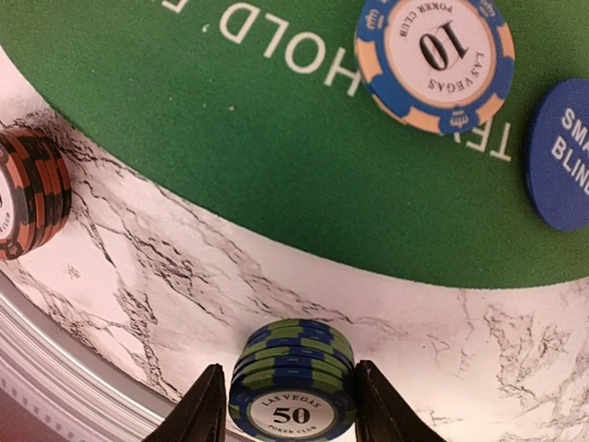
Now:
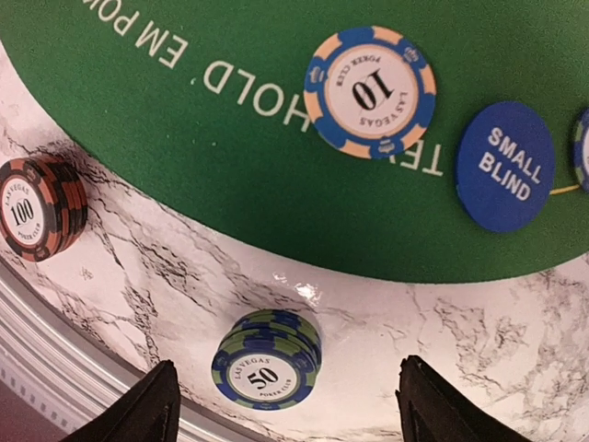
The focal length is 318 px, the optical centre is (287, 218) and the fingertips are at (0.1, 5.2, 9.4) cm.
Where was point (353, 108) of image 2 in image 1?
[420, 66]
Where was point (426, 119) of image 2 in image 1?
[504, 89]
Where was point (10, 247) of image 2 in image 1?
out of view
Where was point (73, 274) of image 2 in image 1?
[58, 272]
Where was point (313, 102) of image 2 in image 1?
[369, 55]
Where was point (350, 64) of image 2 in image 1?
[416, 11]
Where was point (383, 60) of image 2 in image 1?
[455, 10]
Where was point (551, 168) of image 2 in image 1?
out of view
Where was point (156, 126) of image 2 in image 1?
[156, 86]
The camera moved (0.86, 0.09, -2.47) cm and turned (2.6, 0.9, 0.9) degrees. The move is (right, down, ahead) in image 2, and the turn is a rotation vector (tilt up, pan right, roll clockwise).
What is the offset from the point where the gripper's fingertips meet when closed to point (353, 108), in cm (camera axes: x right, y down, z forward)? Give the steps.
Same point in image 1: (420, 66)
Lens distortion: too large to triangulate
Depth by eye ≈ 8.6 cm
Right of the camera ≈ 1.9 cm
Down from the camera ≈ -3.2 cm
Offset = (right, down, depth) - fingertips = (1.9, -3.2, 8.6) - (0.1, 5.2, 9.4) = (1.8, -8.4, -0.8) cm
Between the fingers? no
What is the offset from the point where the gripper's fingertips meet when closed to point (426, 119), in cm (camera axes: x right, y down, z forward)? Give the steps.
Same point in image 1: (504, 89)
Lens distortion: too large to triangulate
Depth by eye ≈ 8.6 cm
Right of the camera ≈ 4.2 cm
Down from the camera ≈ -3.0 cm
Offset = (right, down, depth) - fingertips = (4.2, -3.0, 8.6) - (0.1, 5.2, 9.4) = (4.1, -8.2, -0.8) cm
Between the fingers? no
